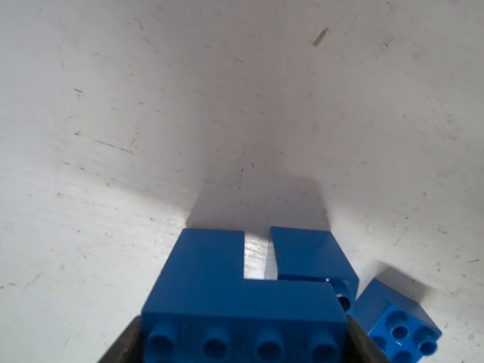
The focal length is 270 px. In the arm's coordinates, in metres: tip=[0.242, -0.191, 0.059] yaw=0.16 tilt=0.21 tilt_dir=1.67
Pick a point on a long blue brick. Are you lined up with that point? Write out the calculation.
Long blue brick: pixel (232, 297)
Going straight down, the gripper lands at: (240, 327)
Offset right in the picture ≈ -0.003 m
Offset up in the picture ≈ 0.016 m
Picture right, in the arm's axes = (cos(yaw), sin(yaw)) = (cos(0.16), sin(0.16)) = (0.987, 0.159)
Picture up, in the arm's axes = (-sin(yaw), cos(yaw)) = (-0.159, 0.987)
Move = offset right * picture right + offset up * picture up = -0.003 * (0.987, 0.159) + 0.016 * (-0.159, 0.987) = (-0.006, 0.015) m
Target = tip + move = (0.242, -0.191) + (-0.006, 0.015) = (0.236, -0.176) m
Distance to move = sqrt((-0.006)^2 + 0.015^2) = 0.016 m
Lined up (within 0.02 m)? 0.016 < 0.02, so yes
